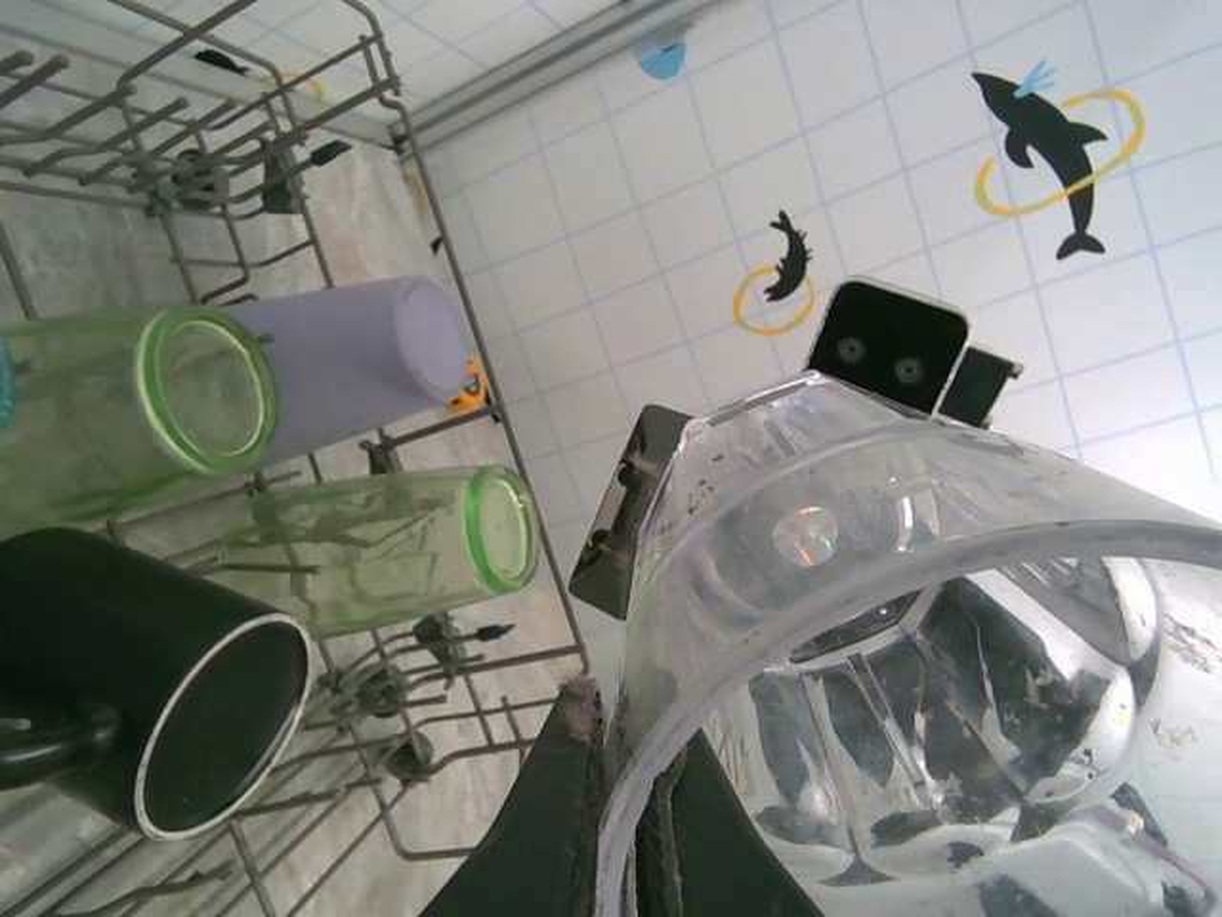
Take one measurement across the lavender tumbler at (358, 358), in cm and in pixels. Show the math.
Physical size ≈ 6.6 cm
Endpoints: (339, 287), (377, 427)
Size in pixels = √((377 - 339)² + (427 - 287)²) = 145 px
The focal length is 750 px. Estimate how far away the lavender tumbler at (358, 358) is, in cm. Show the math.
Depth = focal length × physical size / size in pixels = 750 × 6.6 / 145 = 34.1 cm
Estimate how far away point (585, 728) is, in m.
0.078
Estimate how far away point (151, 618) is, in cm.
23.8
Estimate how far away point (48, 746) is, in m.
0.206
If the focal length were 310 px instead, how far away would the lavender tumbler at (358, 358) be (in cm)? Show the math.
Depth = focal length × physical size / size in pixels = 310 × 6.6 / 145 = 14.1 cm
